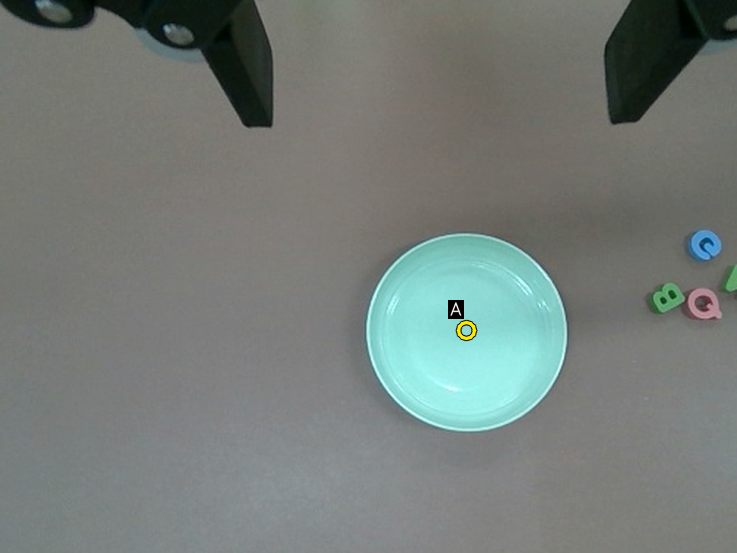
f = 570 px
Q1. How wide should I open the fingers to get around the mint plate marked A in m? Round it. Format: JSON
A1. {"answer_m": 0.20}

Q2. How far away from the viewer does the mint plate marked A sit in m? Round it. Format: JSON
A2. {"answer_m": 0.58}

